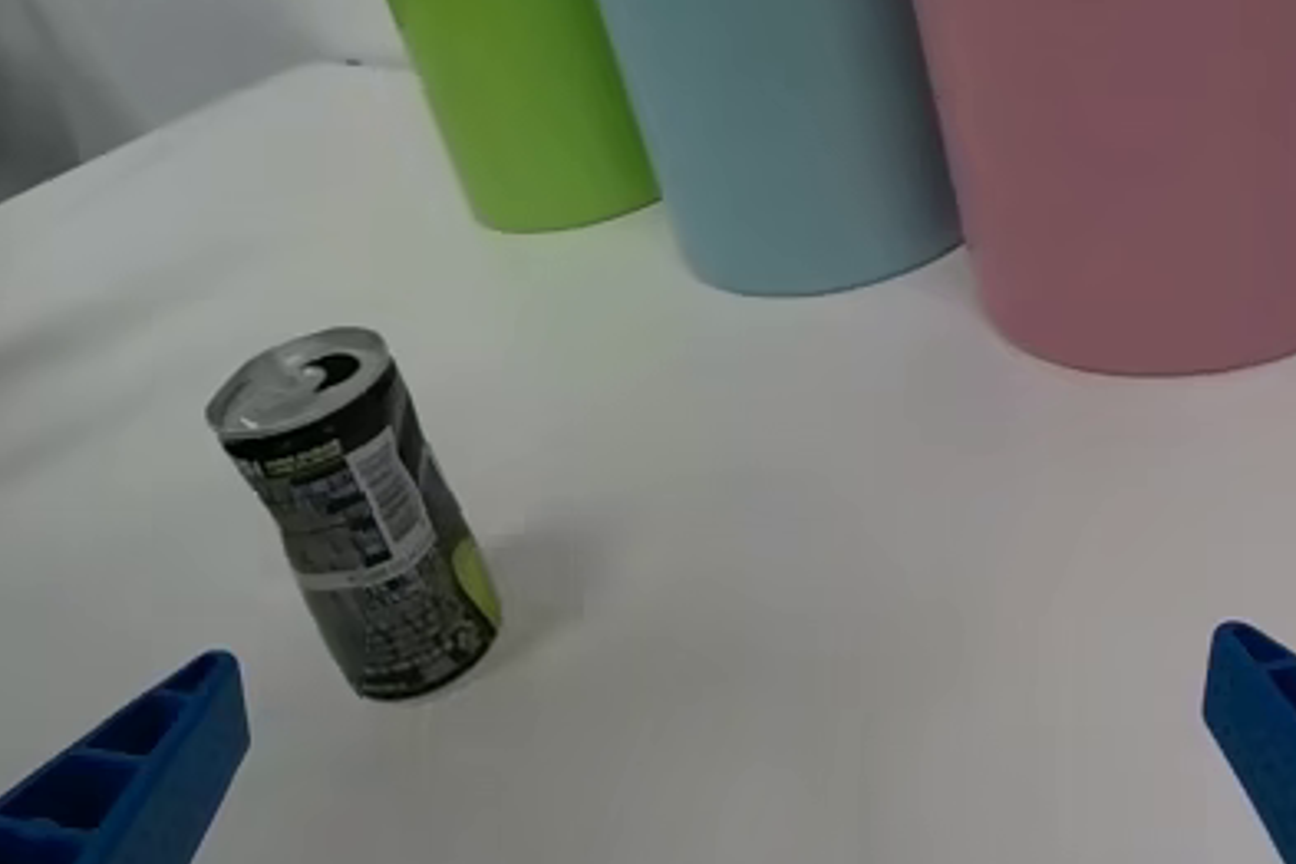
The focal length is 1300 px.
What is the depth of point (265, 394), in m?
0.36
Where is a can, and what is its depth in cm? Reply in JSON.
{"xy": [354, 512], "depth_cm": 35.6}
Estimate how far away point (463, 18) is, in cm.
61.8
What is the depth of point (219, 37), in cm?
125.8
